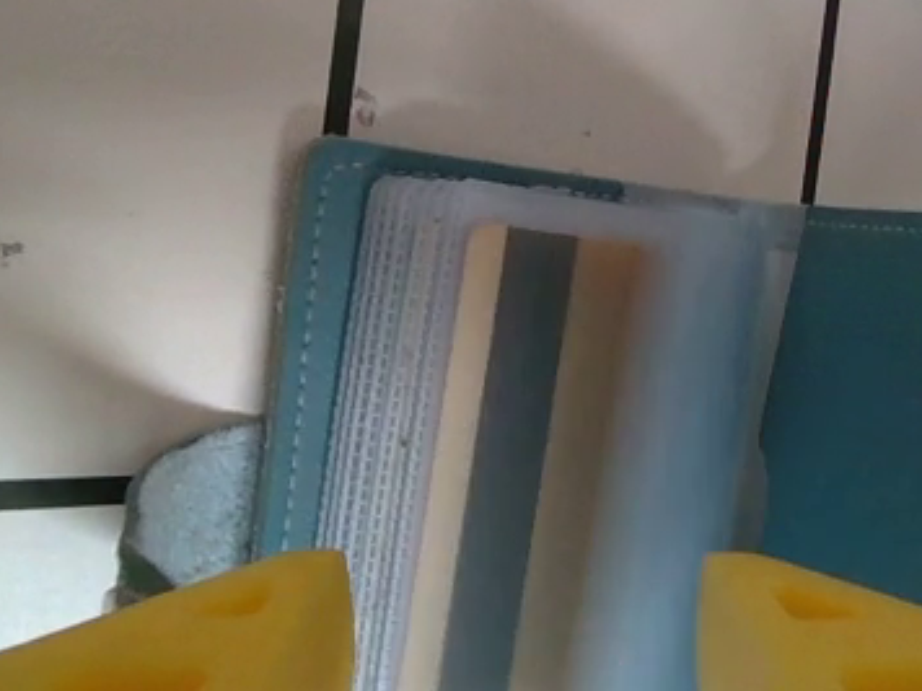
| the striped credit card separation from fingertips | 35 millimetres |
